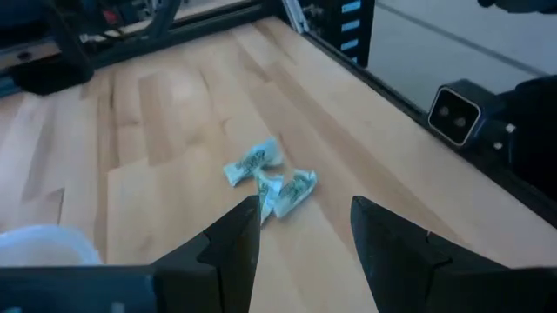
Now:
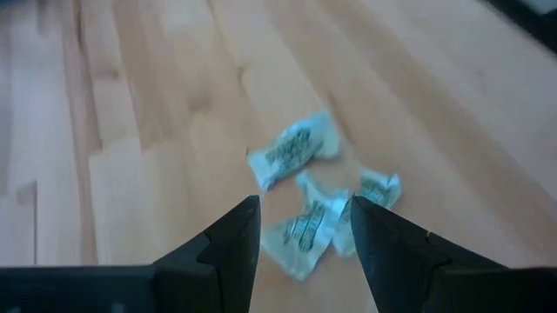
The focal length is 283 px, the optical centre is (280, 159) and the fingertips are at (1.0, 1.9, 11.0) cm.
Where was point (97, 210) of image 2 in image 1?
[110, 203]
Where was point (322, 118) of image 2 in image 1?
[272, 142]
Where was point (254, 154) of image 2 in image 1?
[227, 165]
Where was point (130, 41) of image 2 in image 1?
[149, 105]
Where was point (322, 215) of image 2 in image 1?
[266, 192]
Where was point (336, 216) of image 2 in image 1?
[276, 194]
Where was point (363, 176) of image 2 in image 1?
[295, 173]
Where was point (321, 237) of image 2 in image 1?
[266, 206]
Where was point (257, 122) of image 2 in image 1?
[231, 149]
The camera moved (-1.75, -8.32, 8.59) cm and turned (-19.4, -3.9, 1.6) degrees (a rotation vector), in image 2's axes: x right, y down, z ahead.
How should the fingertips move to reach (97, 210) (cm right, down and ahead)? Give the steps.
Same point in image 1: (110, 203)
Lens distortion: small
Corrected for the turn = (110, 203) rotated by (19.4, 3.9, -1.6) degrees = (135, 111)
Parallax in y = 111 − 210 = -99 px
Pixels from centre = 111 − 159 = -48 px
Depth = (focal length × move down − pixels from centre × move ahead) / parallax = (283 × (-8.32) − (-48) × 8.59) / (-99) = (-2354.56 − (-412.32)) / (-99) = -1942.24 / (-99) = 19.6 cm
Right of the camera ≈ -12.9 cm
Down from the camera ≈ 3.6 cm
Offset = (right, down, depth) − fingertips = (-12.9, 3.6, 19.6) − (1.0, 1.9, 11.0) = (-13.9, 1.7, 8.6) cm
Between the fingers? no
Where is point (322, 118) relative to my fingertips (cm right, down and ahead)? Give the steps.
Same point in image 1: (272, 142)
Lens distortion: small
Corrected for the turn = (272, 142) rotated by (19.4, 3.9, -1.6) degrees = (290, 40)
Parallax in y = 40 − 118 = -78 px
Pixels from centre = 40 − 159 = -119 px
Depth = (focal length × move down − pixels from centre × move ahead) / parallax = (283 × (-8.32) − (-119) × 8.59) / (-78) = (-2354.56 − (-1022.21)) / (-78) = -1332.35 / (-78) = 17.1 cm
Right of the camera = (x − centre x) × depth / focal length = (322 − 280) × 17.1 / 283 = 2.5 cm
Down from the camera = (y − centre y) × depth / focal length = (118 − 159) × 17.1 / 283 = -2.5 cm
Offset = (right, down, depth) − fingertips = (2.5, -2.5, 17.1) − (1.0, 1.9, 11.0) = (1.5, -4.4, 6.1) cm
Between the fingers? no
